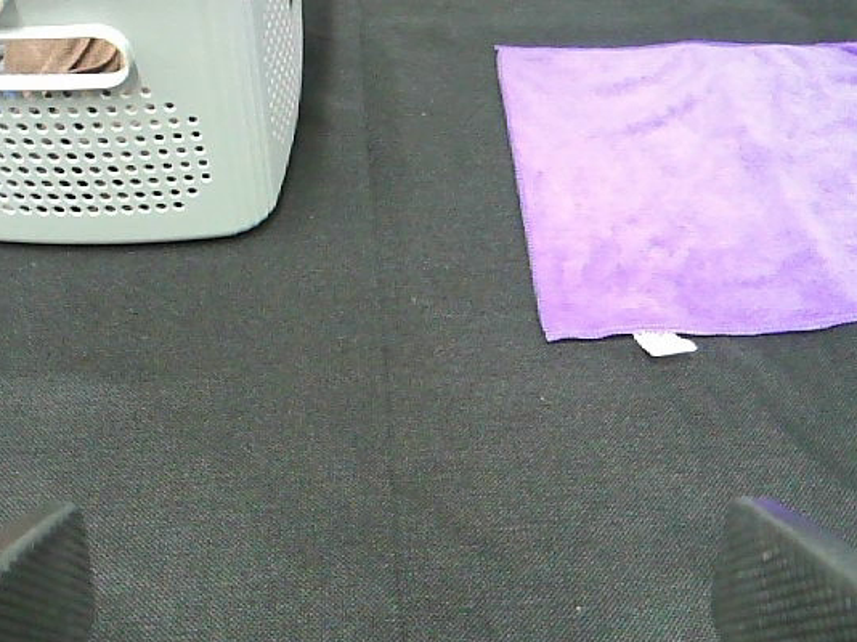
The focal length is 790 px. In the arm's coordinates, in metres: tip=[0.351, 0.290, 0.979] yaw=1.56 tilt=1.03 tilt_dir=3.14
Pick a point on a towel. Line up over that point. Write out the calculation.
Towel: pixel (711, 186)
Spot straight below the gripper: below the image
Offset right in the image ≈ 0.182 m
Offset up in the image ≈ 0.313 m
Image right, in the arm's axes = (cos(yaw), sin(yaw)) = (cos(1.56), sin(1.56)) = (0.011, 1.000)
Image up, in the arm's axes = (-sin(yaw), cos(yaw)) = (-1.000, 0.011)
Move = offset right · image right + offset up · image up = 0.182 · (0.011, 1.000) + 0.313 · (-1.000, 0.011) = (-0.311, 0.185) m
Goal = tip + move = (0.351, 0.290) + (-0.311, 0.185) = (0.040, 0.475) m
Length of the move = √((-0.311)² + 0.185²) = 0.362 m
Lined up before moving (within 0.02 m)? 0.362 ≥ 0.02, so no
